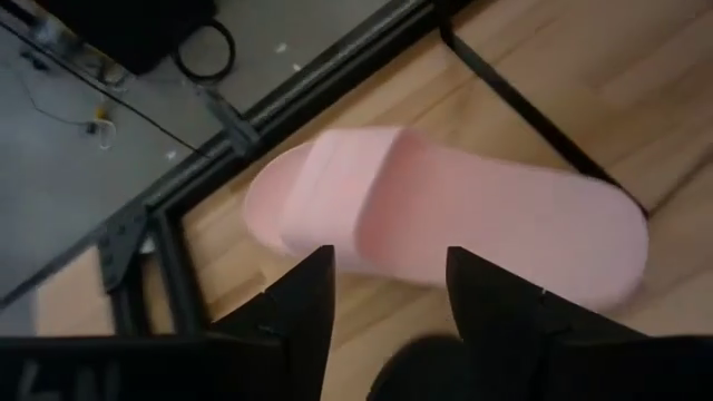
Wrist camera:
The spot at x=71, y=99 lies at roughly 213.0 cm from the camera.
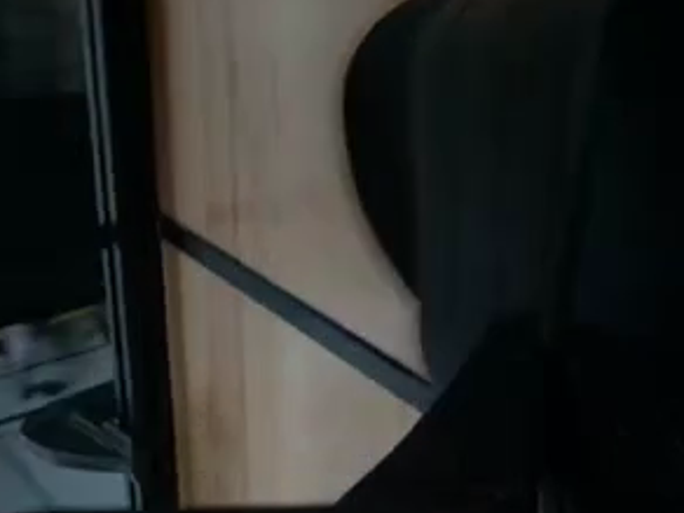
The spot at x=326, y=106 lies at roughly 25.9 cm from the camera.
